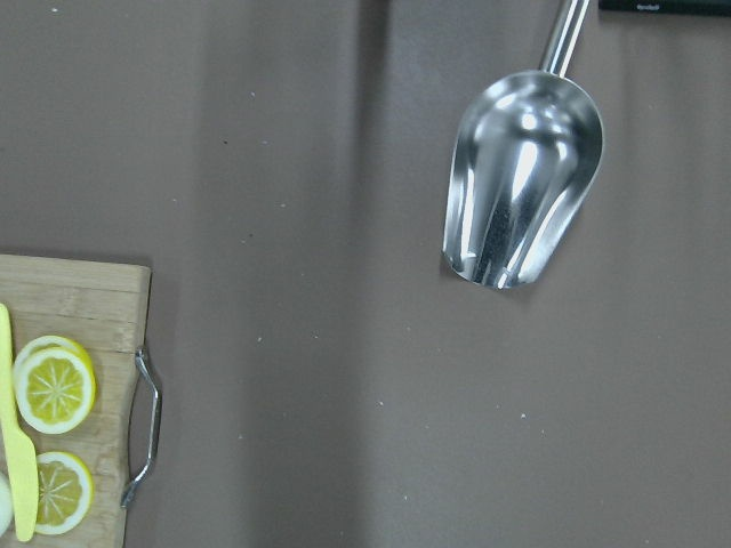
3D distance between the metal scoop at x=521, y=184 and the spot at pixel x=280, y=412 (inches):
9.5
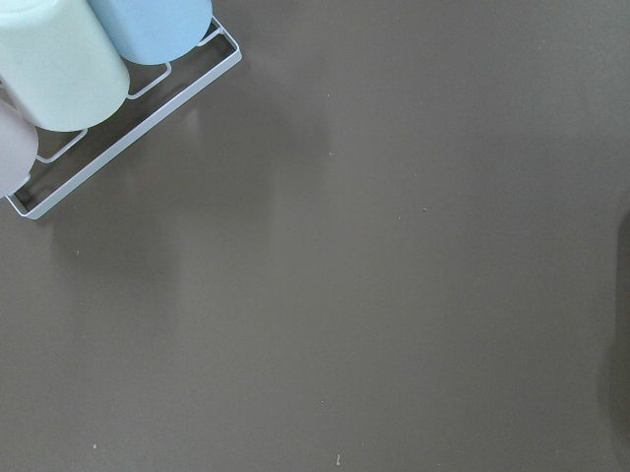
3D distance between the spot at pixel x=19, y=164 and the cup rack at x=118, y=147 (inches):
3.5
